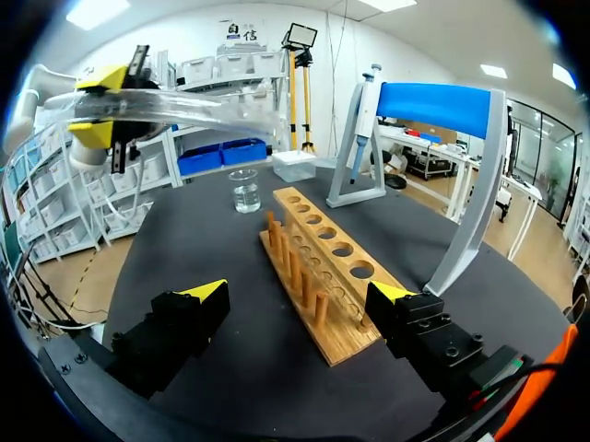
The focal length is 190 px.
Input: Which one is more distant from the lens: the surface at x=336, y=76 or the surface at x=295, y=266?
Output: surface at x=336, y=76
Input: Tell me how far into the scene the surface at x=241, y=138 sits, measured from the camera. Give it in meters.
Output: 2.12
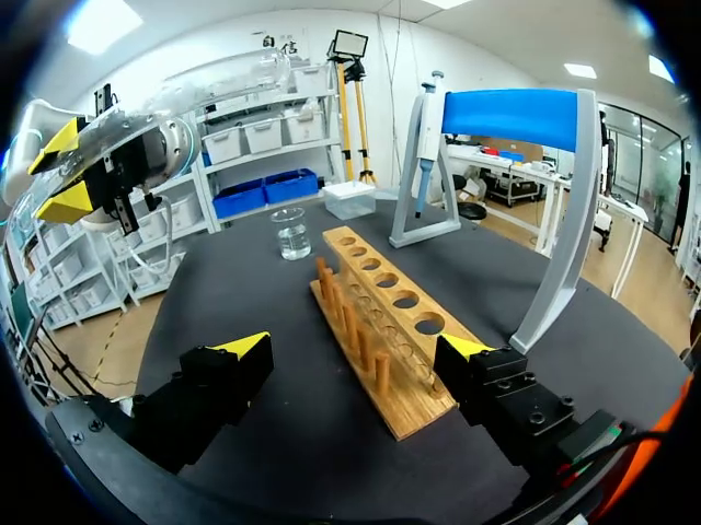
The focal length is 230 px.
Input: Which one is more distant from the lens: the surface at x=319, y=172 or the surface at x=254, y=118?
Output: surface at x=319, y=172
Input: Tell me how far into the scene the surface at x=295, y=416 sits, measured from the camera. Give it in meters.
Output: 0.17
